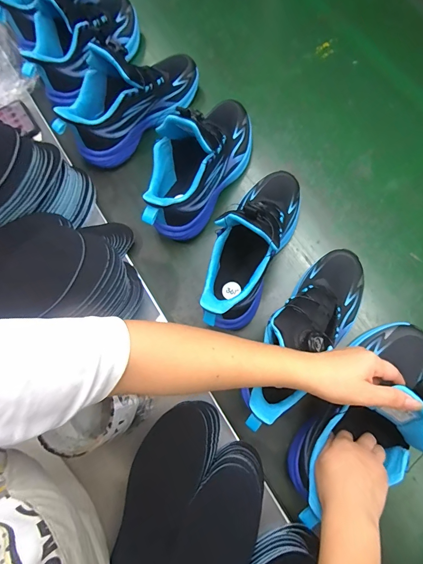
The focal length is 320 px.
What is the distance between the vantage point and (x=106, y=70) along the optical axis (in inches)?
20.46

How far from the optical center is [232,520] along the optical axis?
1.270ft

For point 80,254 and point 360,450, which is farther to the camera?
point 80,254

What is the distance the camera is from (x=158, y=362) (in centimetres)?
28.4

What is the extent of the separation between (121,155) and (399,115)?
512 mm

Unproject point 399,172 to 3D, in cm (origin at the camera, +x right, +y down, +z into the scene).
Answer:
(33.1, -19.4, 51.5)

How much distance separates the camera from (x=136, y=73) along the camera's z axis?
0.508m

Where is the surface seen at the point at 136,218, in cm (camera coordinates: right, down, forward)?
(-11.6, -10.9, 55.3)

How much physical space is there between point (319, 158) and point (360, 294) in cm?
26.1

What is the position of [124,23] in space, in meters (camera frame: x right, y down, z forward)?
(-0.158, -0.492, 0.618)

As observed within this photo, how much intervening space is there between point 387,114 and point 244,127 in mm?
274

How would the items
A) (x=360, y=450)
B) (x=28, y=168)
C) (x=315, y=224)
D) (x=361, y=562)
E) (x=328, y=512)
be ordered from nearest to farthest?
1. (x=361, y=562)
2. (x=328, y=512)
3. (x=360, y=450)
4. (x=28, y=168)
5. (x=315, y=224)

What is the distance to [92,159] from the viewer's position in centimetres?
56.9

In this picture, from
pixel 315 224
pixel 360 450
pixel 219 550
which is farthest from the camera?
pixel 315 224

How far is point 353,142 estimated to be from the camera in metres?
0.536

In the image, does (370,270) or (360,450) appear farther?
(370,270)

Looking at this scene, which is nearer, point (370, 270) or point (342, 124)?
point (370, 270)

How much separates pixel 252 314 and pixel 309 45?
56.2 cm

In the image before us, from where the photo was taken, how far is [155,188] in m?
0.478

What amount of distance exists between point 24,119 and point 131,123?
21.5cm

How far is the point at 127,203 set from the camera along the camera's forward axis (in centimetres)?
56.5

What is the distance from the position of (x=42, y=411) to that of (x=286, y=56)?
0.715 m

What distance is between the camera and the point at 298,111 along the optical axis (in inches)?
22.77
